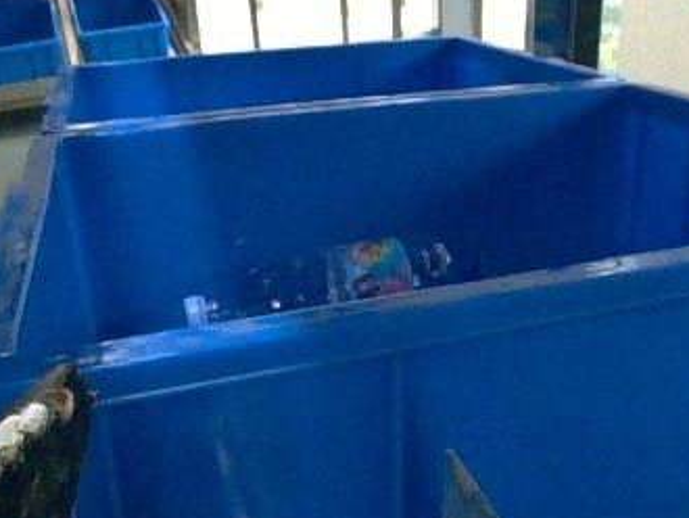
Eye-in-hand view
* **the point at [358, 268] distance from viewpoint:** 63.3cm
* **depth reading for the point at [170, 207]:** 60.8cm
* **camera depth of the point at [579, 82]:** 68.6cm
